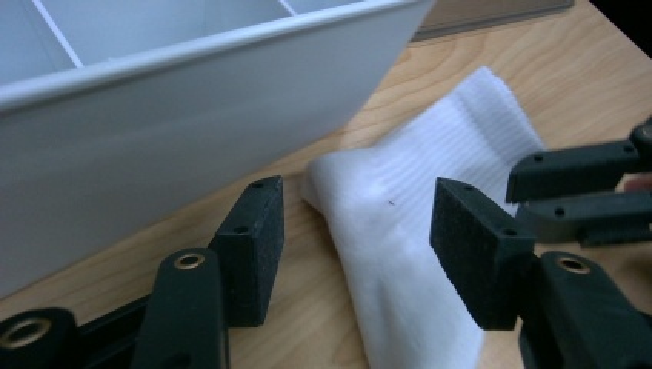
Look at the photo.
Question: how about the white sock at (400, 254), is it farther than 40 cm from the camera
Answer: Nope

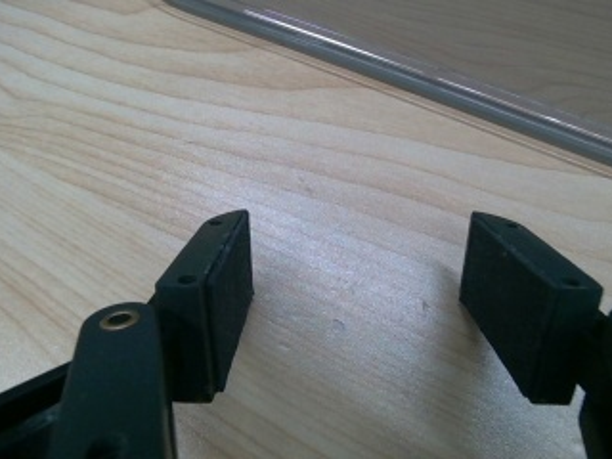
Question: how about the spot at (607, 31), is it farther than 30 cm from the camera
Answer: Nope

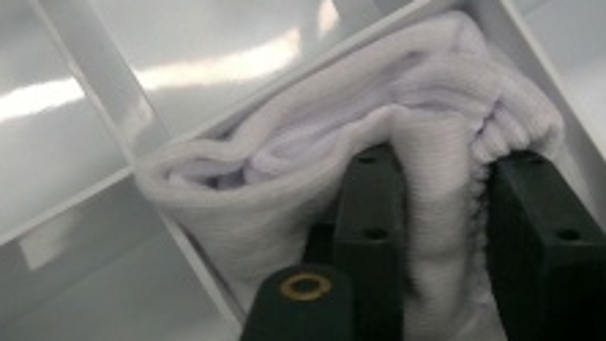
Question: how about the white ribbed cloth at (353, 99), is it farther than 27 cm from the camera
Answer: Nope

